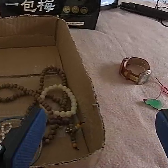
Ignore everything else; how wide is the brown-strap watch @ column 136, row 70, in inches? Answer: 2.3in
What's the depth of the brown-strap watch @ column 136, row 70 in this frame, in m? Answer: 0.361m
